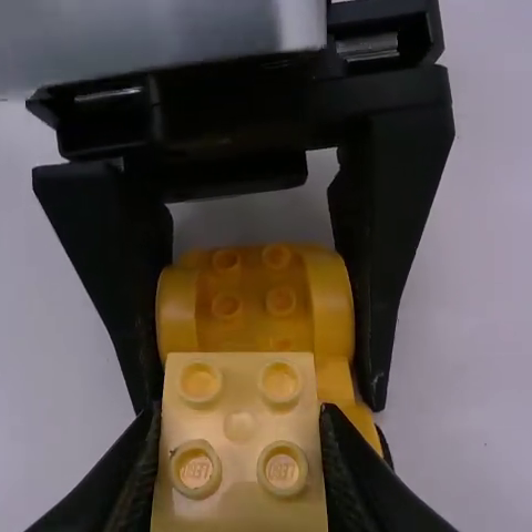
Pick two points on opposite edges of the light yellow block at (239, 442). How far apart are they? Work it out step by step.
Physical size ≈ 3.1 cm
Edge pixels: (161, 442), (319, 442)
Size in the image = 319 − 161 = 158 px
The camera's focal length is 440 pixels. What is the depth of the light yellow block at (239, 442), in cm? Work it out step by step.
Depth = focal length × physical size / size in the image = 440 × 3.1 / 158 = 8.6 cm
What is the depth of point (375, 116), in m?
0.098
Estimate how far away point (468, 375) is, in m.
0.136
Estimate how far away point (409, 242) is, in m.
0.106
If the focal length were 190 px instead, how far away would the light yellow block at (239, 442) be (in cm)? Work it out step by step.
Depth = focal length × physical size / size in the image = 190 × 3.1 / 158 = 3.7 cm
